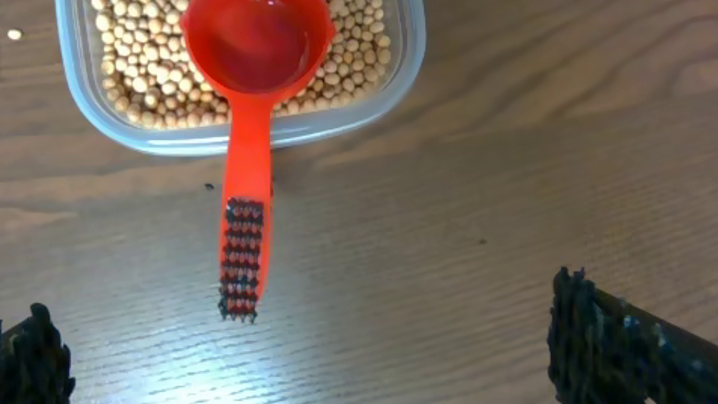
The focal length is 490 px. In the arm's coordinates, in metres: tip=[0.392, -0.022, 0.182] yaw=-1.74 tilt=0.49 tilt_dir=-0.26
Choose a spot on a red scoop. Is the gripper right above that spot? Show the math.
Red scoop: pixel (257, 30)
Spot straight below the gripper: (273, 243)
Gap right in the image ≈ -0.009 m
Gap up in the image ≈ 0.103 m
Image right, in the arm's axes = (cos(yaw), sin(yaw)) = (cos(-1.74), sin(-1.74)) = (-0.168, -0.986)
Image up, in the arm's axes = (-sin(yaw), cos(yaw)) = (0.986, -0.168)
Move = gap right × image right + gap up × image up = -0.009 × (-0.168, -0.986) + 0.103 × (0.986, -0.168) = (0.103, -0.008) m
Target = tip + move = (0.392, -0.022) + (0.103, -0.008) = (0.495, -0.030) m
Length of the move = √(0.103² + (-0.008)²) = 0.103 m
Lined up (within 0.02 m)? 0.103 ≥ 0.02, so no
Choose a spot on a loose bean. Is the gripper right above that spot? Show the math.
Loose bean: pixel (14, 36)
Spot straight below the gripper: (273, 243)
Gap right in the image ≈ -0.151 m
Gap up in the image ≈ 0.118 m
Image right, in the arm's axes = (cos(yaw), sin(yaw)) = (cos(-1.74), sin(-1.74)) = (-0.168, -0.986)
Image up, in the arm's axes = (-sin(yaw), cos(yaw)) = (0.986, -0.168)
Move = gap right × image right + gap up × image up = -0.151 × (-0.168, -0.986) + 0.118 × (0.986, -0.168) = (0.142, 0.129) m
Target = tip + move = (0.392, -0.022) + (0.142, 0.129) = (0.534, 0.107) m
Length of the move = √(0.142² + 0.129²) = 0.192 m
Lined up (within 0.02 m)? 0.192 ≥ 0.02, so no
